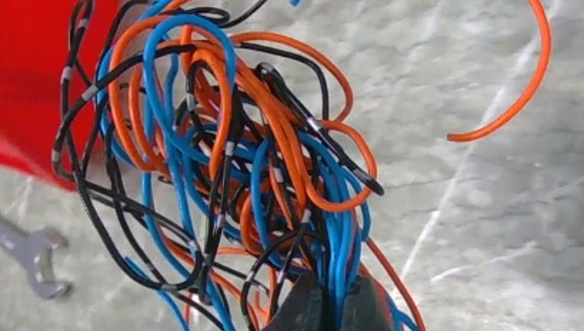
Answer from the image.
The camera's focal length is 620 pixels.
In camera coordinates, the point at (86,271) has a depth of 41.5 cm.
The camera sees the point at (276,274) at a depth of 13.9 cm.
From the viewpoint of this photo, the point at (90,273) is 41.1 cm away.
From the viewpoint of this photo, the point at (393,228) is 25.3 cm away.
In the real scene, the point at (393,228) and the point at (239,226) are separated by 12.4 cm, point to point.
